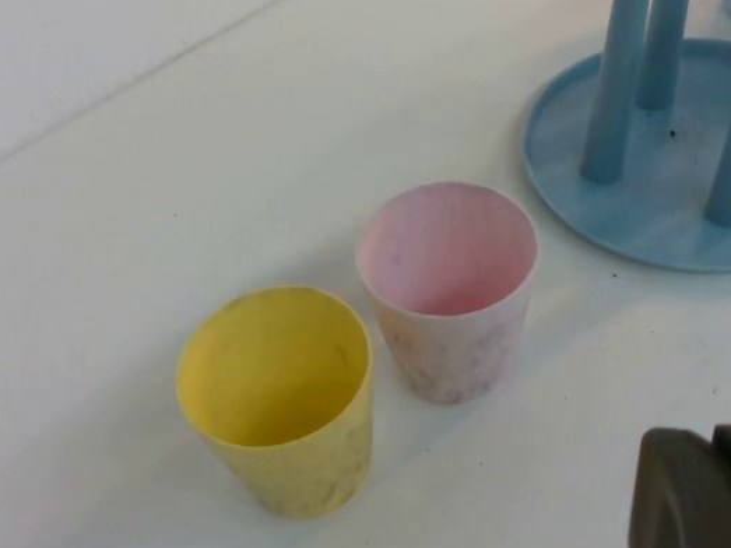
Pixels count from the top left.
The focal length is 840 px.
Is the camera more than 60 cm away from the spot at pixel (197, 413)?
No.
What's the distance to the spot at pixel (34, 297) from the camera position in centimetres? Answer in a sentence.
I'd say 49.3 cm.
What's the distance from my viewpoint to the spot at pixel (326, 340) in centimetres? Answer in a sentence.
It's 37.1 cm away.
What is the distance between the spot at pixel (34, 297) and the spot at pixel (207, 6), measured point to point in centimetres? Tell me briefly.
Just about 25.3 cm.
